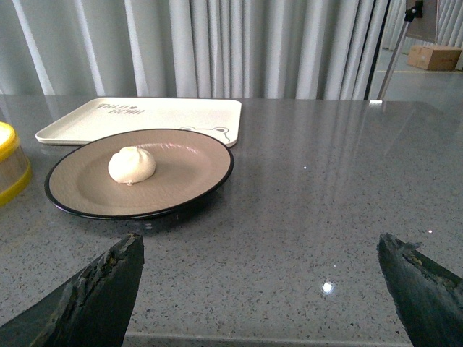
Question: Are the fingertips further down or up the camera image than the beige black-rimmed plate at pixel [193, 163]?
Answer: down

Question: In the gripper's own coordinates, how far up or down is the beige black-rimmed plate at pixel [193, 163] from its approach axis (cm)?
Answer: down by 11.8 cm

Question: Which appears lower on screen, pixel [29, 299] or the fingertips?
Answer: pixel [29, 299]

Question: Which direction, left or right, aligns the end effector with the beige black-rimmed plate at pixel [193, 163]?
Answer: left

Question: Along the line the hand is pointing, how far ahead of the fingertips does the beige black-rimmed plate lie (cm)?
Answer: around 28.8 cm

